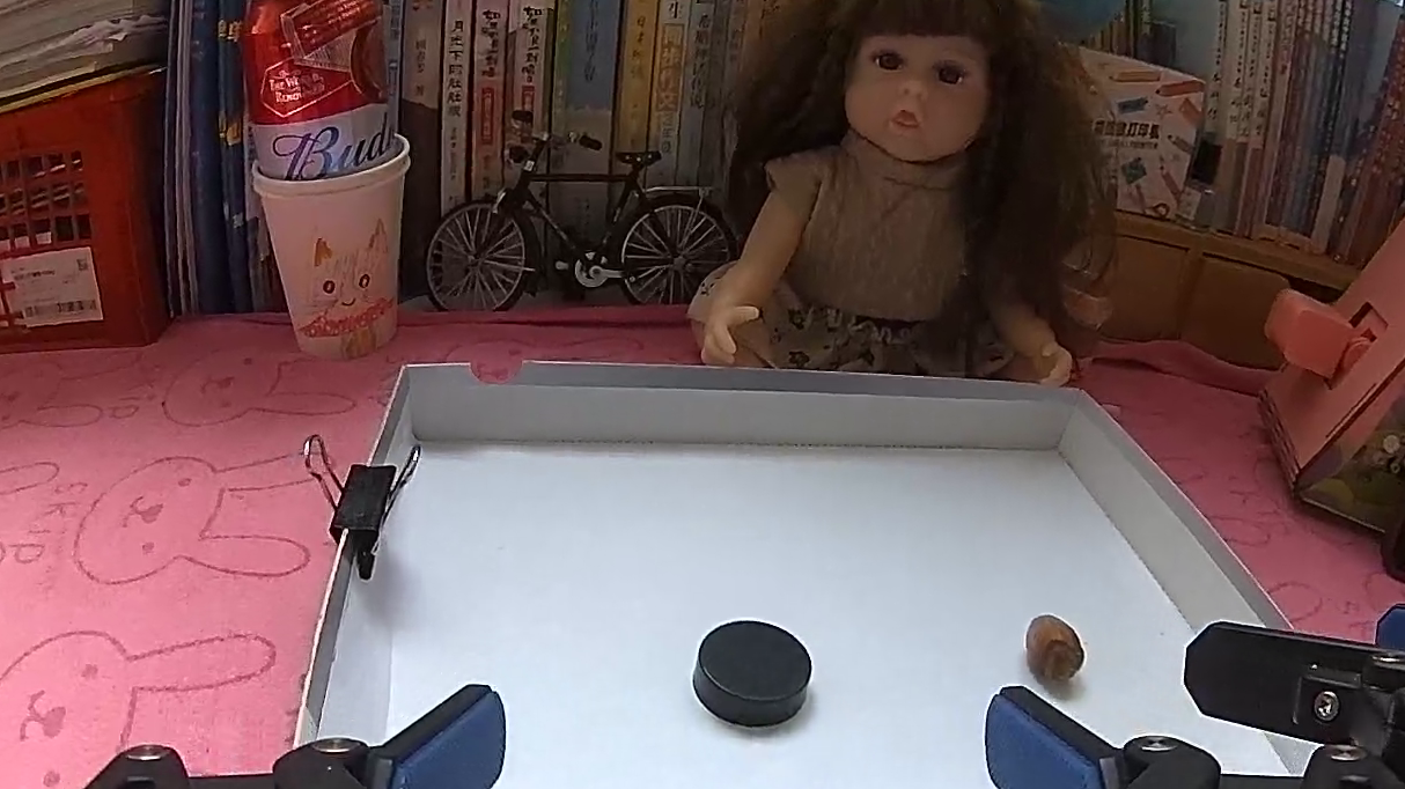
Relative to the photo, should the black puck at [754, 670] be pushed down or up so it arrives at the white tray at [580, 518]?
up

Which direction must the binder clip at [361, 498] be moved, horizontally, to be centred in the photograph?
right

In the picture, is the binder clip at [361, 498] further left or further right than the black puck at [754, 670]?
left

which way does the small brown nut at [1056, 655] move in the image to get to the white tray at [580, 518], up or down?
up

